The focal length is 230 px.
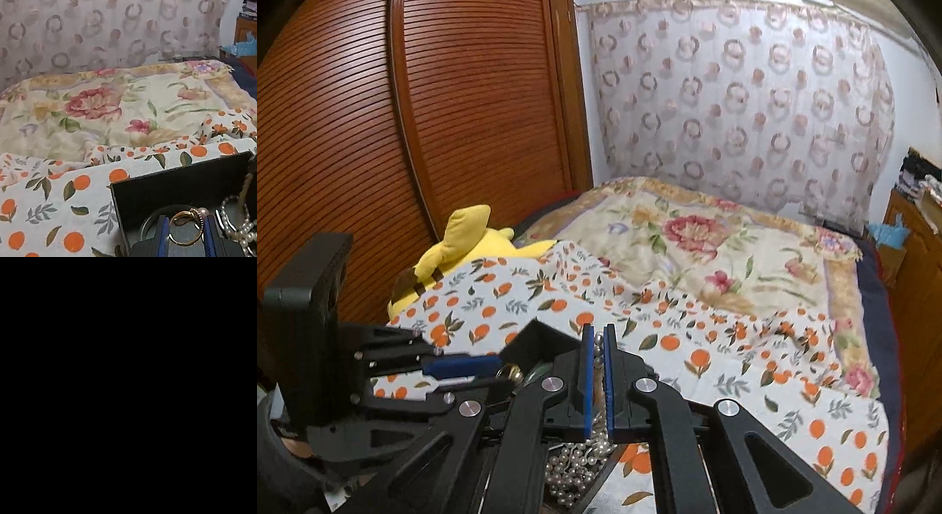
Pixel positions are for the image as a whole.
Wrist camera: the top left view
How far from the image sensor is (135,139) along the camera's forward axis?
759 mm

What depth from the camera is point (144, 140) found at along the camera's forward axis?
2.464 ft

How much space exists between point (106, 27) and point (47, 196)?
1.819m

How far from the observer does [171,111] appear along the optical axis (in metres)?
0.913

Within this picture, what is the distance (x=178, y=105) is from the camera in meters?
0.947

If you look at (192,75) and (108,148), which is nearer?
(108,148)

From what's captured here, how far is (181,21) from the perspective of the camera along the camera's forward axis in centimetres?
185.0

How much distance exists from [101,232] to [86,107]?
83.7 centimetres

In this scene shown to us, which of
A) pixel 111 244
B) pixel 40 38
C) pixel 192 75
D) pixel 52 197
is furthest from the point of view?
pixel 40 38

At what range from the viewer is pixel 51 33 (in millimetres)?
1749

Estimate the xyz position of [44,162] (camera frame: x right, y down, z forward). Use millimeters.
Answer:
(-229, 83, 592)

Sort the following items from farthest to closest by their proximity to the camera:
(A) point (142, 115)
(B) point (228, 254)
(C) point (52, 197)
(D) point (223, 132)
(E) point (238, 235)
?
(A) point (142, 115) > (D) point (223, 132) > (C) point (52, 197) > (E) point (238, 235) > (B) point (228, 254)

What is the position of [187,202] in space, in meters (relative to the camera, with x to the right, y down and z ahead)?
(0.054, 0.069, 0.202)

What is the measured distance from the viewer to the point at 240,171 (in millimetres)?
194

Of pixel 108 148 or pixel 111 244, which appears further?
pixel 108 148

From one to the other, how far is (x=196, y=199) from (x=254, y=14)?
83.53 inches

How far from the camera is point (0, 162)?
513 mm

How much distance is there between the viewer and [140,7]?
1.761m

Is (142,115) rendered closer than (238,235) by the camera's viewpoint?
No

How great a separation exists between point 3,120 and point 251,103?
1.071 metres

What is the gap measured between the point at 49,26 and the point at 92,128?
132.6cm

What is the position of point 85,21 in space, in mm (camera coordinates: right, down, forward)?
(-397, -878, 1753)

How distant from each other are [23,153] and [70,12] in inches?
54.82
